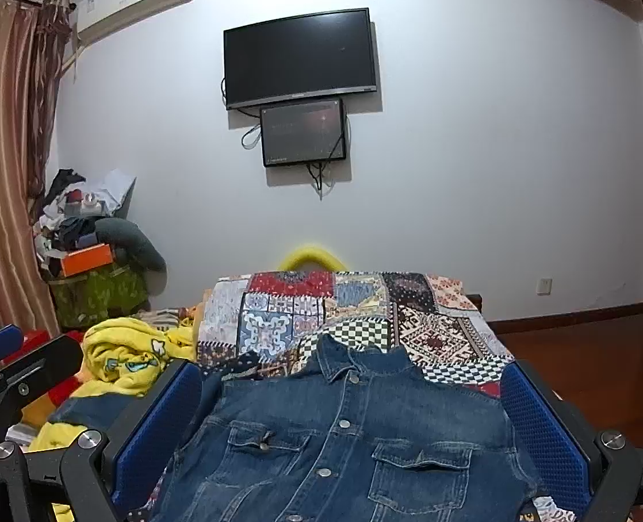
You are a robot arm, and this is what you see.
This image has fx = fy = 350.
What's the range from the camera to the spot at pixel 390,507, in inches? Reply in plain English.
Measured from the camera, the spot at pixel 390,507 is 12.2 in away.
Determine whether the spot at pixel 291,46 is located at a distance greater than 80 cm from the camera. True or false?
True
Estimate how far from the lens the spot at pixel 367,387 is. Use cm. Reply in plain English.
The spot at pixel 367,387 has a depth from the camera of 55.5 cm.
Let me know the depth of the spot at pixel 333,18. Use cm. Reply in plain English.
The distance between the lens and the spot at pixel 333,18 is 138.1 cm.
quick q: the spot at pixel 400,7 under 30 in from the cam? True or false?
False
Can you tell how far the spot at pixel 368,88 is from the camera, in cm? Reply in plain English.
The spot at pixel 368,88 is at a depth of 145.8 cm.
